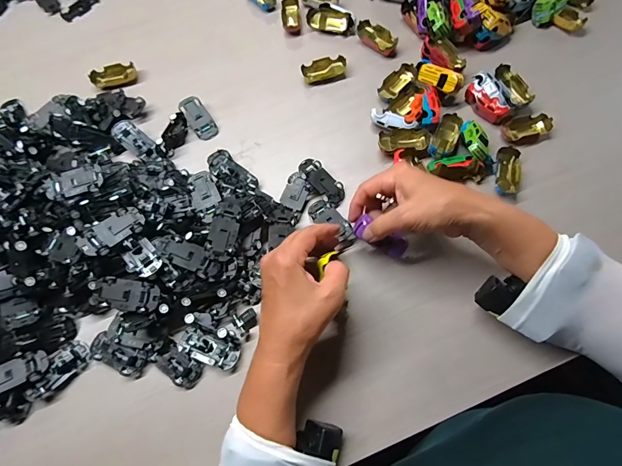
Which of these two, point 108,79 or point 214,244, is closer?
point 214,244

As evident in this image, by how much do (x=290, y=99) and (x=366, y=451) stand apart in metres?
0.439

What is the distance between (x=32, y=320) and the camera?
0.398 metres

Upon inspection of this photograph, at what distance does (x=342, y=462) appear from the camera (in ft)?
1.112

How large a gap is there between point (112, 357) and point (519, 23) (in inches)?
28.26

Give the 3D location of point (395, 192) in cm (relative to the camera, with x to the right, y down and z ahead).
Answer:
(8.7, -4.2, 35.8)

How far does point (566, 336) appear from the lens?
1.103ft

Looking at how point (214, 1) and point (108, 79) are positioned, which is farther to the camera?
point (214, 1)

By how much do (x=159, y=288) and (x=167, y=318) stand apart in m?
0.046

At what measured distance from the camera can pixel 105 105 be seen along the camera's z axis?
505mm

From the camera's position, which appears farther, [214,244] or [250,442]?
[214,244]

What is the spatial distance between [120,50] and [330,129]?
36.2cm

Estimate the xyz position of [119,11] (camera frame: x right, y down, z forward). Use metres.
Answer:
(-0.314, -0.366, 0.603)

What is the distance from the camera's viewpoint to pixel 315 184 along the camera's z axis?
0.437 metres

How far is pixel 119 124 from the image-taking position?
0.488 meters

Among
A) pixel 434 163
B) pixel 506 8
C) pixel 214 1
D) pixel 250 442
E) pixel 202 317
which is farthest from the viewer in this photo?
pixel 214 1

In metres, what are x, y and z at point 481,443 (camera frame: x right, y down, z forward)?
(0.123, 0.151, 0.253)

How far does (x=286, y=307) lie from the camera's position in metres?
0.316

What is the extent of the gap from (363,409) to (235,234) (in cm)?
22.9

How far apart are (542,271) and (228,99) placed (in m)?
0.449

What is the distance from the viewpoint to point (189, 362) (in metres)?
0.386

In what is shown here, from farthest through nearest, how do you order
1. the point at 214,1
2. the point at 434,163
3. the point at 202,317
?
the point at 214,1 → the point at 434,163 → the point at 202,317

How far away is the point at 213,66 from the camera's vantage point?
54.2cm
